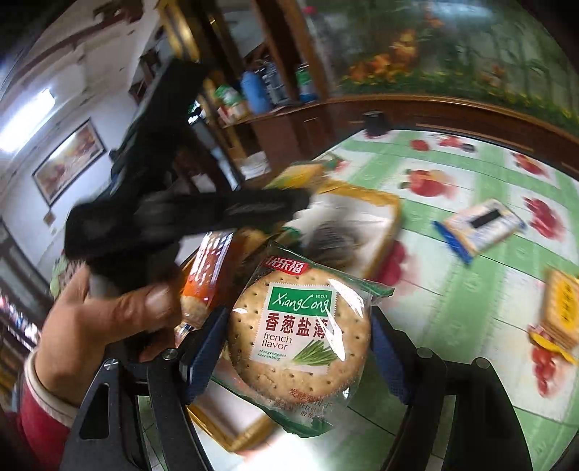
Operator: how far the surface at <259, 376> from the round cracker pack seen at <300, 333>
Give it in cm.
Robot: 2.8 cm.
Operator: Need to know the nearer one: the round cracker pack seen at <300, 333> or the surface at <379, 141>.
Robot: The round cracker pack seen at <300, 333>.
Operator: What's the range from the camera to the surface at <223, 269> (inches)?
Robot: 7.8 in.
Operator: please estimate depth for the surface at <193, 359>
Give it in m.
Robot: 0.069 m.
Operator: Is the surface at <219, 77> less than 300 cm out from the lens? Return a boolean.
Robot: True
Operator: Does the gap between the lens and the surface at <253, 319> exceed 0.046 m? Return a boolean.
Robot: True
